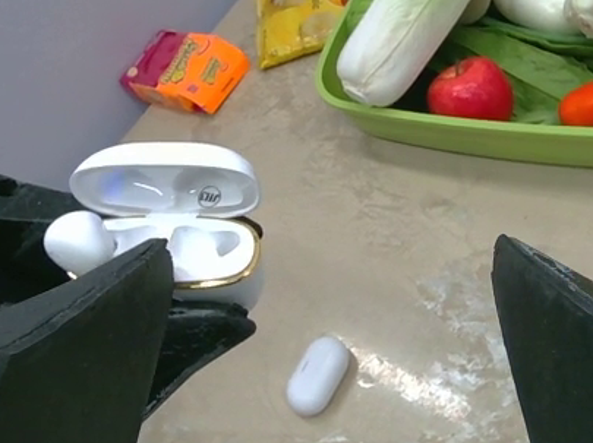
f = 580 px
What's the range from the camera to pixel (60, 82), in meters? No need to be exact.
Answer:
0.75
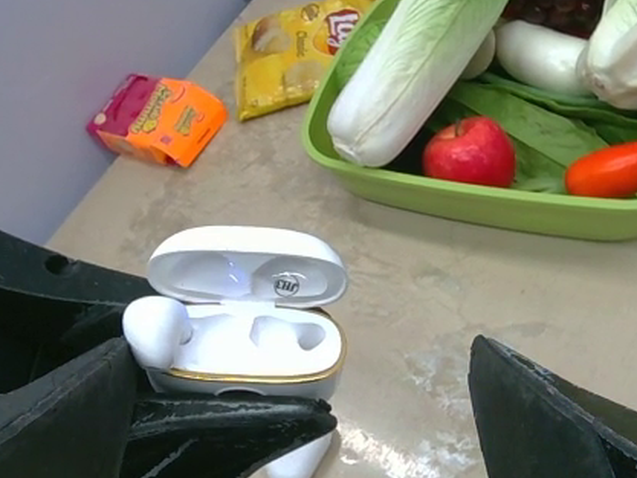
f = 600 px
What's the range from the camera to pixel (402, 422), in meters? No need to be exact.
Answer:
0.47
